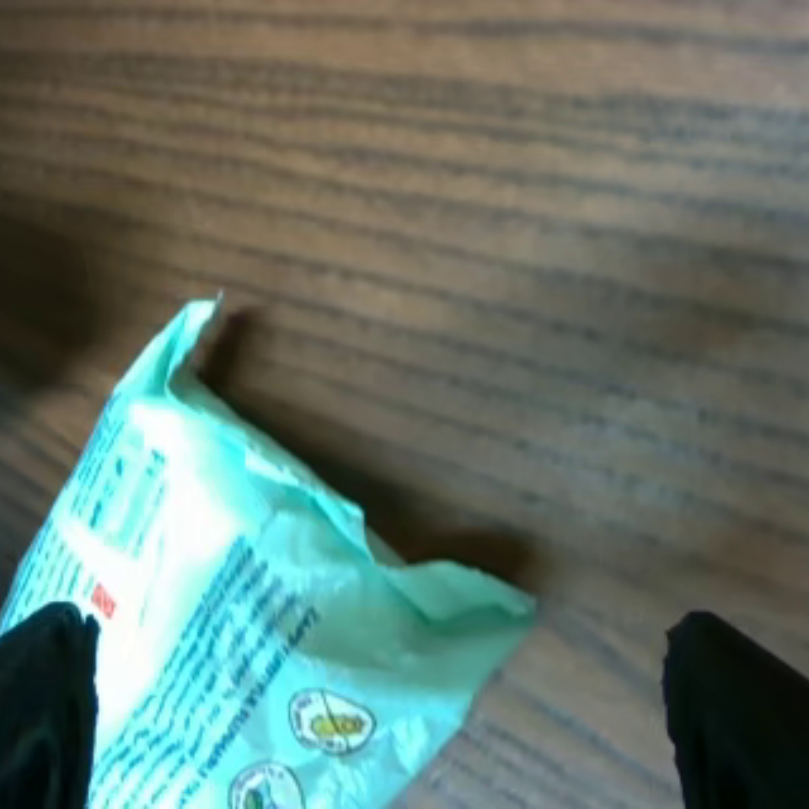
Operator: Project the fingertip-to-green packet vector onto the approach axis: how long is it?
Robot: 17 mm or so.
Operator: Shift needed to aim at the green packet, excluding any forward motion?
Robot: Shift 14 mm left and 18 mm down.
